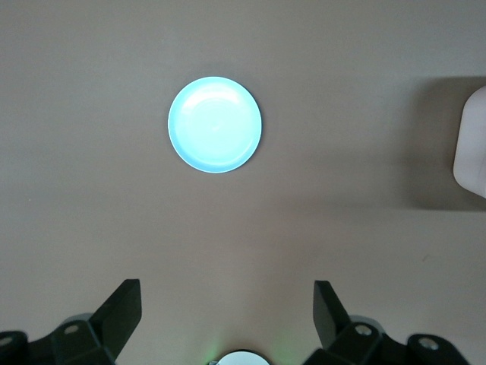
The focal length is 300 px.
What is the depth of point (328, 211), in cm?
61.4
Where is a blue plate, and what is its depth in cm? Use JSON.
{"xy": [215, 118], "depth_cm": 58.1}
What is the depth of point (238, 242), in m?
0.65
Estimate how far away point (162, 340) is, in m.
0.72
